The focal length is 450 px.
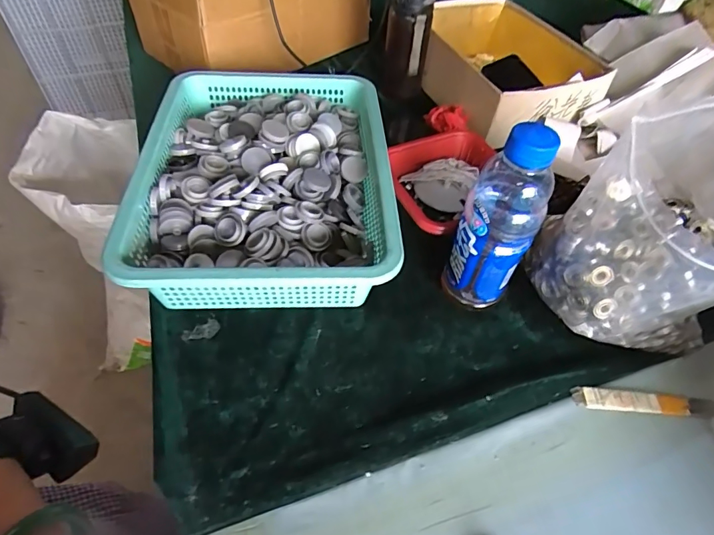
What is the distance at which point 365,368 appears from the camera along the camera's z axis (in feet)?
1.457

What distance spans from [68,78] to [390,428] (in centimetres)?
189.5

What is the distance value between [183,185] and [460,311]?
33.5cm

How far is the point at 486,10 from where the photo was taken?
2.672ft

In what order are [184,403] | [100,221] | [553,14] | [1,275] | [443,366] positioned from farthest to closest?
[1,275] → [553,14] → [100,221] → [443,366] → [184,403]

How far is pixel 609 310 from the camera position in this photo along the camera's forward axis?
0.405 metres

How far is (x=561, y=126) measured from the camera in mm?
683

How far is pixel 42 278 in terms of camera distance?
1270 mm

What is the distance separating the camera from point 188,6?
658 mm

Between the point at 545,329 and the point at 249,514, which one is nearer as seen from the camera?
the point at 249,514

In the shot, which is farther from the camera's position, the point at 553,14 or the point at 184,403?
the point at 553,14

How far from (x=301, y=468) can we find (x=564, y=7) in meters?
1.267

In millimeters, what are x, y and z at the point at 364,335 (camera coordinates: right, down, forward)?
(8, 71, 469)

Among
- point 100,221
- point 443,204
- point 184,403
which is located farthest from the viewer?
point 100,221

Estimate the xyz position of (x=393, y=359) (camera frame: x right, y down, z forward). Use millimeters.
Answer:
(37, 93, 452)

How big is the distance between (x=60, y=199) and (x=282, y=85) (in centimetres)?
42.3

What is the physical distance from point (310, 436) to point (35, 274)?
1.245m

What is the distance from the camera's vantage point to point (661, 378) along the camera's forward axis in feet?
1.515

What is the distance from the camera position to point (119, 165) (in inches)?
35.92

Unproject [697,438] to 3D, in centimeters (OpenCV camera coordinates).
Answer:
(32.1, 16.1, 42.0)

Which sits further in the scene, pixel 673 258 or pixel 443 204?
pixel 443 204

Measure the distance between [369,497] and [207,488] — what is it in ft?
0.437

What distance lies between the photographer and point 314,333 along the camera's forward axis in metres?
0.463
